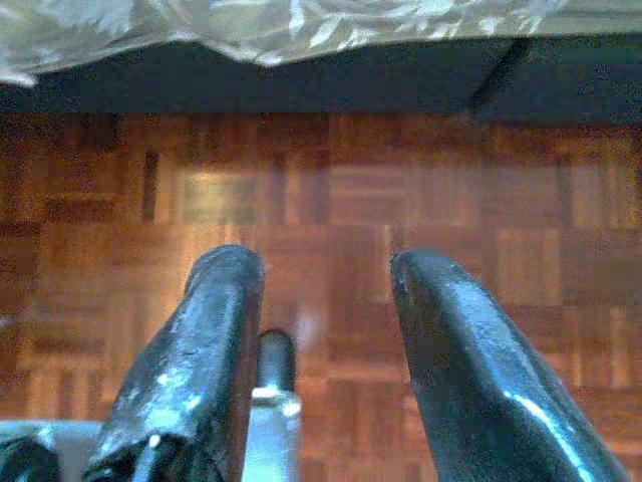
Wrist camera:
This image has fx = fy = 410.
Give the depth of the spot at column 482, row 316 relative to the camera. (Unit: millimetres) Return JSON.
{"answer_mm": 66}

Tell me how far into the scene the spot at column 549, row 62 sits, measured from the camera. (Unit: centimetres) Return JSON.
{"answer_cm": 50.0}

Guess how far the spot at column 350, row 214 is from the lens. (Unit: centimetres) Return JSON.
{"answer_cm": 69.3}

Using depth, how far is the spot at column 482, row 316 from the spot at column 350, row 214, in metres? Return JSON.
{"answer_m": 0.630}

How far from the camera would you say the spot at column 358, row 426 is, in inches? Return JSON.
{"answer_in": 26.2}

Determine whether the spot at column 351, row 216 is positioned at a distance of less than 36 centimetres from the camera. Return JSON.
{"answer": false}

